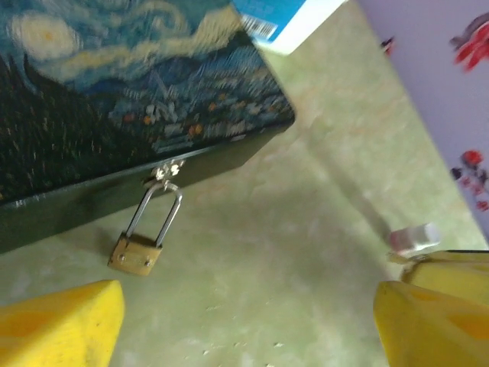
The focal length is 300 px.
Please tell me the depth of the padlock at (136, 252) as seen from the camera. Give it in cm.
Depth: 20.6 cm.
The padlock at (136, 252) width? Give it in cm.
2.6 cm, roughly.
